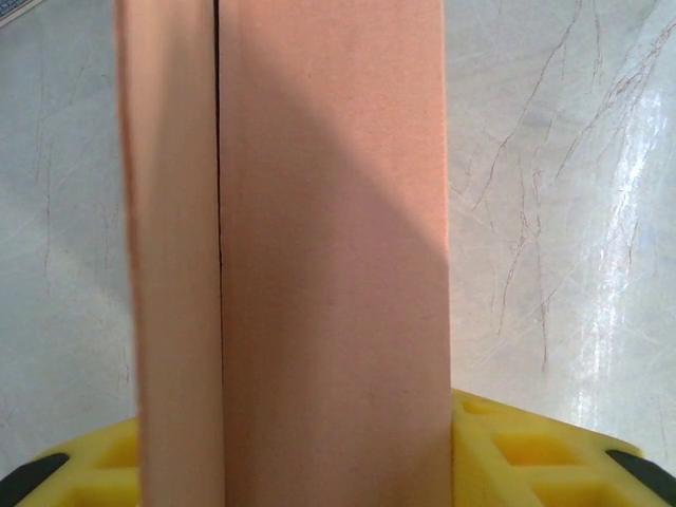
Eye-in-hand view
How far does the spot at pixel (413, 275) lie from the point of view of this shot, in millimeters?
71
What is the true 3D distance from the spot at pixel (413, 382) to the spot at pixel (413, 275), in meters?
0.02
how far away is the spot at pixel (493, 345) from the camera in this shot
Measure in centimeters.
16
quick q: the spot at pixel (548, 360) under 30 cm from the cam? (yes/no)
yes
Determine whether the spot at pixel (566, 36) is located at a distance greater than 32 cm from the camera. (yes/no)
no
